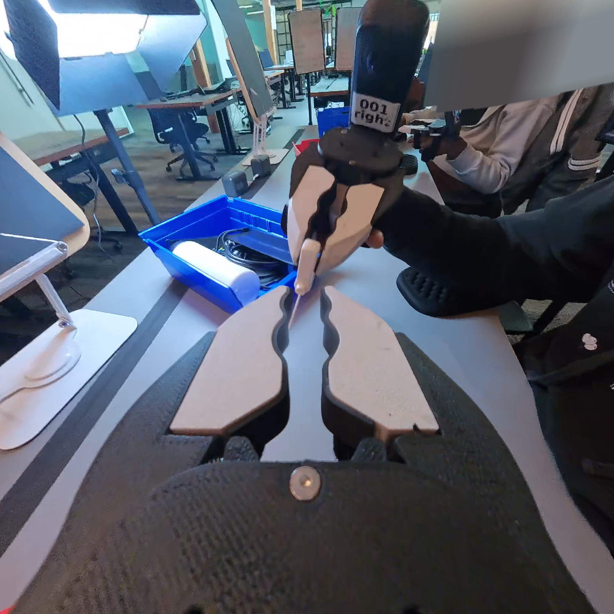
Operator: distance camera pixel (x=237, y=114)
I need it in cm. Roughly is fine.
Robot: 463
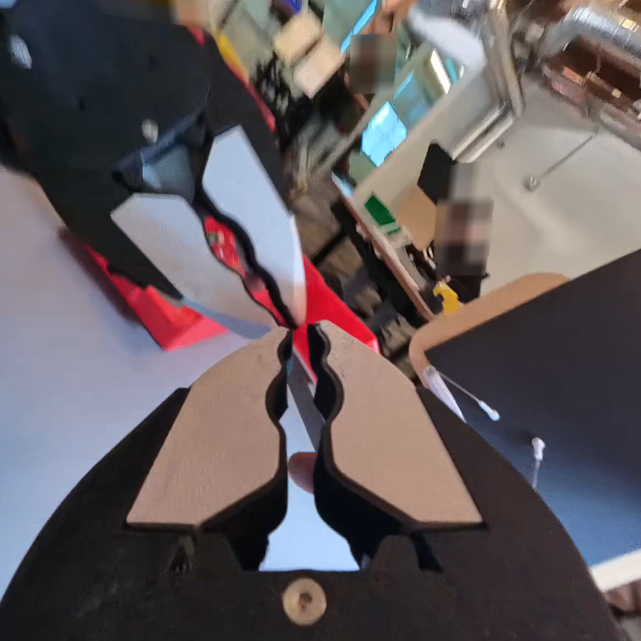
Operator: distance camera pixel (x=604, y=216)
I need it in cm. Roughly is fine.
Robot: 410
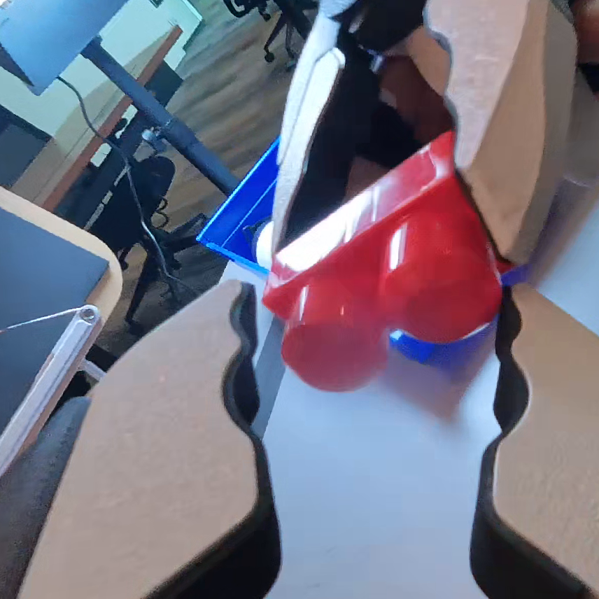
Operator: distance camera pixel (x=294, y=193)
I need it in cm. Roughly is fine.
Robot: 18
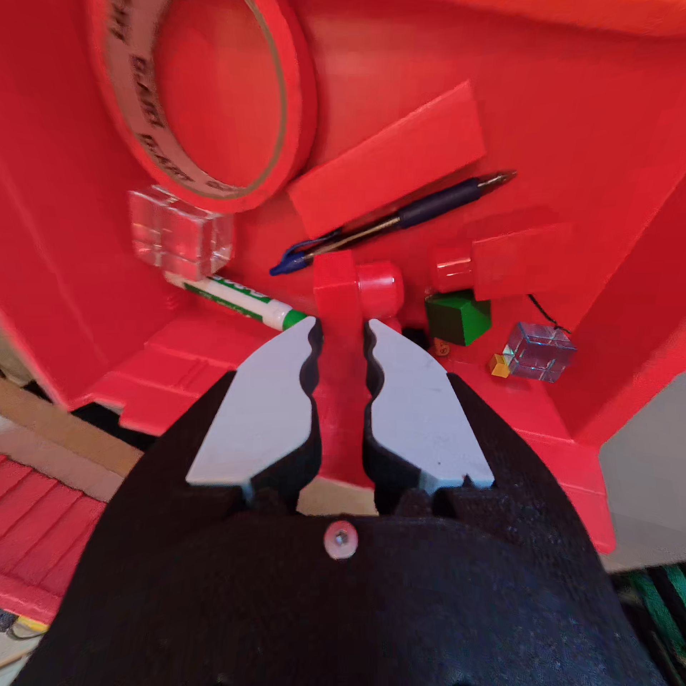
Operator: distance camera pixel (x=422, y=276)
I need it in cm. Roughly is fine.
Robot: 18
